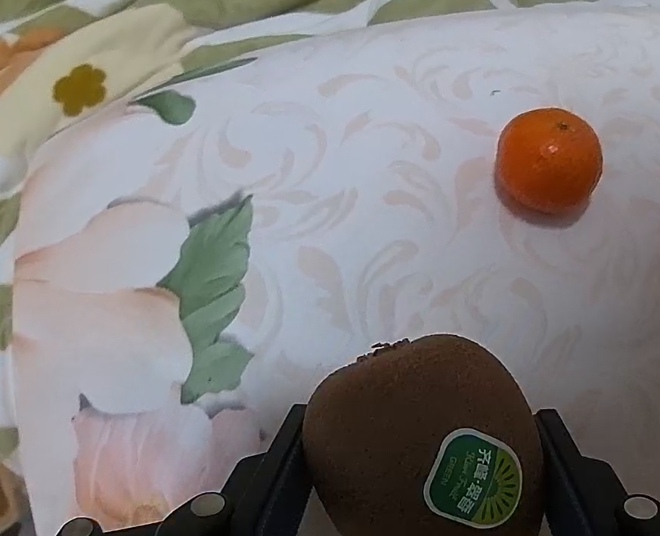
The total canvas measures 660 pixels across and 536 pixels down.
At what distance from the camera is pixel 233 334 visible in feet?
0.464

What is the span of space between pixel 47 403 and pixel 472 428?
140mm

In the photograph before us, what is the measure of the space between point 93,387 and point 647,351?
183 millimetres

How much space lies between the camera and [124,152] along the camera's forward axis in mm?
180

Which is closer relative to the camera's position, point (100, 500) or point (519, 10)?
point (100, 500)

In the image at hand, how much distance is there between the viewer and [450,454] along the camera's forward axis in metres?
0.079

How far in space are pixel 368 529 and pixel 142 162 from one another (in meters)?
0.157

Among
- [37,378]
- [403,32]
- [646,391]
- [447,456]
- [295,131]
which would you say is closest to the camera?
[447,456]

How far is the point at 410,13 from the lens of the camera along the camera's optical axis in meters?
0.390

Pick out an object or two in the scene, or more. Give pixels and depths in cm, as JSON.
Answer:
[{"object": "brown fuzzy kiwi", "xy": [422, 469], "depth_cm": 7.8}]

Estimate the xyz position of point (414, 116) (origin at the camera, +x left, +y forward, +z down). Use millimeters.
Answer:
(-31, 171, -58)

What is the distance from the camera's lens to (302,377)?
0.133 metres

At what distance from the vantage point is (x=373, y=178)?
160 millimetres

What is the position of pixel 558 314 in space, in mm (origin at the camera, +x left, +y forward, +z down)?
(-70, 132, 14)

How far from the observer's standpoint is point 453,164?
0.159 m

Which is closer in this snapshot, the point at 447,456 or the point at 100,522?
the point at 447,456

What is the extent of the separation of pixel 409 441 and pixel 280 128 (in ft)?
0.432

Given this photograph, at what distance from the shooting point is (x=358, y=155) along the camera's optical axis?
0.165m
